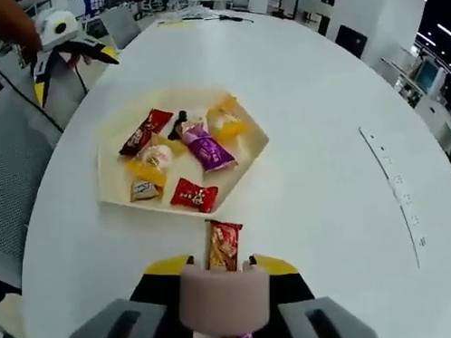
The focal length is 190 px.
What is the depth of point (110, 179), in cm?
20.5
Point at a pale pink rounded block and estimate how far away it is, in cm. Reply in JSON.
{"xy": [223, 304], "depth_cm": 5.2}
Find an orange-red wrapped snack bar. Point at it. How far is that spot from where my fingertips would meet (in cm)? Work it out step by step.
Where the fingertips would meet: pixel (238, 252), depth: about 12.8 cm
Orange-red wrapped snack bar: pixel (225, 242), depth: about 17.6 cm
Ahead = object depth - fingertip depth = 17.6 - 12.8 = 4.8 cm
Right of the fingertips: about -0.9 cm
Down from the fingertips: about 1.0 cm
Straight-line distance = sqrt(ahead^2 + right^2 + down^2) = sqrt(4.8^2 + (-0.9)^2 + 1.0^2) = 5.0 cm
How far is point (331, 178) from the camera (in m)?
0.236
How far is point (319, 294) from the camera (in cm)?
15.0
